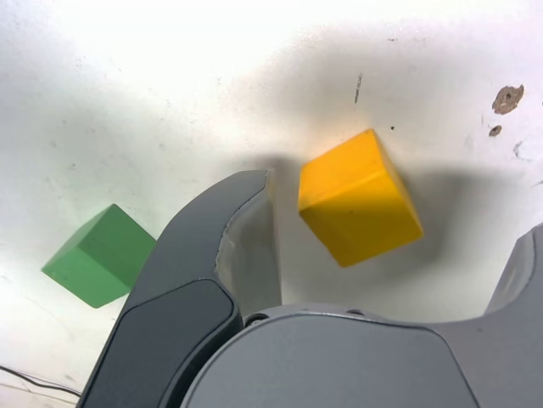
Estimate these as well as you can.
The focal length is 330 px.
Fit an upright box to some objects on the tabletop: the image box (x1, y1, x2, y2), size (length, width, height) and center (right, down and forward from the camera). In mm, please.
1. yellow cube: [298, 129, 423, 267]; [42, 41, 39]; [41, -5, 157] mm

